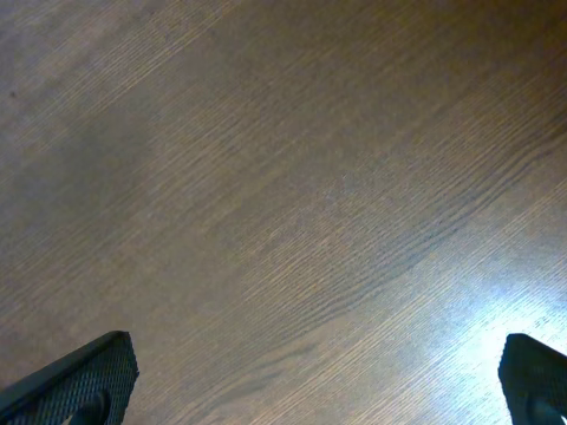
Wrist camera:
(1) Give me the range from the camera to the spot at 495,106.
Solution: 320 mm
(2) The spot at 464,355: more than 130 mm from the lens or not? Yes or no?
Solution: Yes
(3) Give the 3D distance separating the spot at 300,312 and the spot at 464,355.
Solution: 143 mm
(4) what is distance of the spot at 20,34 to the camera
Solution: 356 mm
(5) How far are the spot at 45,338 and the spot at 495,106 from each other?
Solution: 433 mm
